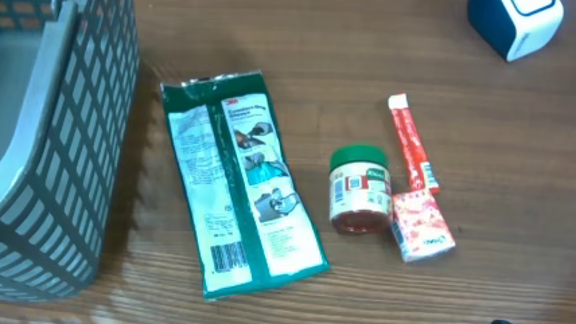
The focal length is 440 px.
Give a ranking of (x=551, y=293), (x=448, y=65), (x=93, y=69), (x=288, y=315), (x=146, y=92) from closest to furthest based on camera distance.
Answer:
1. (x=93, y=69)
2. (x=288, y=315)
3. (x=551, y=293)
4. (x=146, y=92)
5. (x=448, y=65)

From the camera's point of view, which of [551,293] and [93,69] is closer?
[93,69]

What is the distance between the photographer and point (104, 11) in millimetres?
347

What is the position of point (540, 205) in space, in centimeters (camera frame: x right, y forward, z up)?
(30.8, 55.6, -5.4)

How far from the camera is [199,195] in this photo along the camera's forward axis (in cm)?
49.9

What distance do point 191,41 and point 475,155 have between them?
421 millimetres

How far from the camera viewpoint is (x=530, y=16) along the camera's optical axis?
2.077 ft

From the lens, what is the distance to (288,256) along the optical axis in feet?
1.54

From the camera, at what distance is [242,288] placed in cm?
44.8

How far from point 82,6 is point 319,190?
34.0cm

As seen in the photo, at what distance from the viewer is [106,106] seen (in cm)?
40.1

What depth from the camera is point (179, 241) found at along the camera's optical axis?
483mm

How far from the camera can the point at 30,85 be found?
0.22 meters

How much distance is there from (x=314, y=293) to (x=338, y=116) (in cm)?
24.2

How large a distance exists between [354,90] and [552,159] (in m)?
0.27

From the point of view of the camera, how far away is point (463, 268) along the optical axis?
0.50 m

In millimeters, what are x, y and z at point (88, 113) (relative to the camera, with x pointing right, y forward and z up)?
(-160, 340, 39)

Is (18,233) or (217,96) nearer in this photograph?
(18,233)

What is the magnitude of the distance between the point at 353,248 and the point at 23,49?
50.5 centimetres

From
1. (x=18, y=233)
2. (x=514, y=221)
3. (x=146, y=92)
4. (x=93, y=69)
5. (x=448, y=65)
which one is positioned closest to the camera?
(x=18, y=233)

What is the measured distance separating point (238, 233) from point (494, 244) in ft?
0.98

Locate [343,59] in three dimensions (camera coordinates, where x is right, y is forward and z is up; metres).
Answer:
(0.079, 0.648, 0.146)

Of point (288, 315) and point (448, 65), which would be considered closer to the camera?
point (288, 315)
